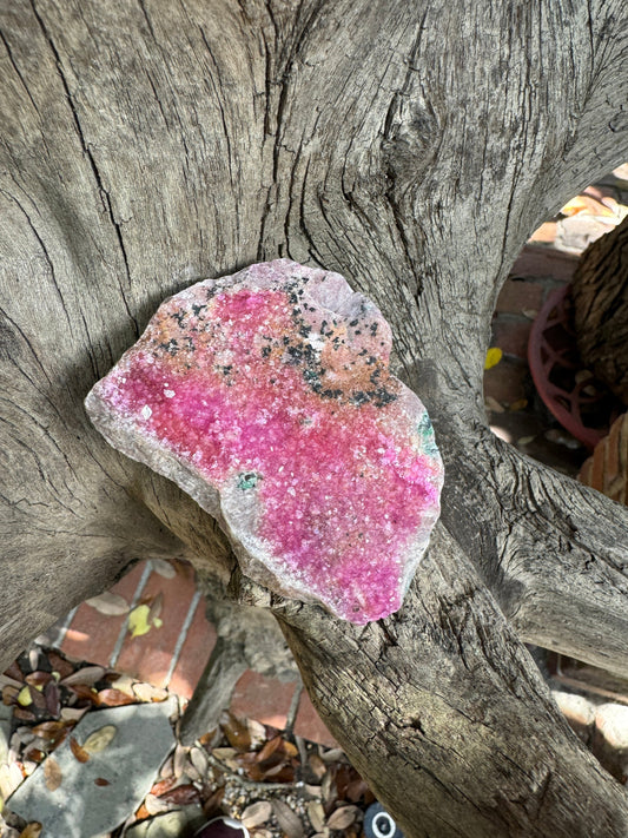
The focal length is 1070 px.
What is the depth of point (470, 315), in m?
1.095
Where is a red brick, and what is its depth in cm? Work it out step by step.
Position in the image: (162, 638)
Opposite edges: (138, 679), (186, 563)
Size in pixels = sqrt((186 - 138)^2 + (679 - 563)^2) = 126 px
Actual size: about 17.0 cm
Distance = focal length * actual size / size in pixels = 1070 * 17.0 / 126 = 144.4 cm
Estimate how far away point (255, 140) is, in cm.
93.8
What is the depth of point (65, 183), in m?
0.908
